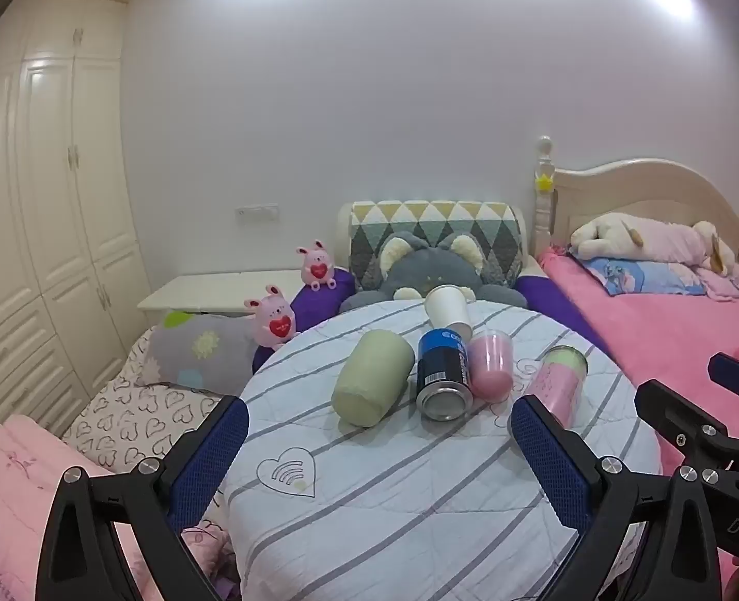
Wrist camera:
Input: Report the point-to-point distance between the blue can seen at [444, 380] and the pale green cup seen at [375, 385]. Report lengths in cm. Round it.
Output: About 7cm, straight-line.
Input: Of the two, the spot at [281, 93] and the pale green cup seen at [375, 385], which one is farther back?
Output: The spot at [281, 93], it's more distant.
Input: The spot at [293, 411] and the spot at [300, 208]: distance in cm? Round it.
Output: roughly 115cm
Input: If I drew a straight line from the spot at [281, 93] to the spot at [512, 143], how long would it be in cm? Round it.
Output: My estimate is 99cm.
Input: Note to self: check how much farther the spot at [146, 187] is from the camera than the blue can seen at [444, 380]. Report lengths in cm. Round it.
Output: Approximately 108cm.
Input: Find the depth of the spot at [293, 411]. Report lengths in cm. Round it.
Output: I'd say 36cm.
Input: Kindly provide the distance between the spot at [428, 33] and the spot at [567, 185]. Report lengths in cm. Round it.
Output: 84cm or so.
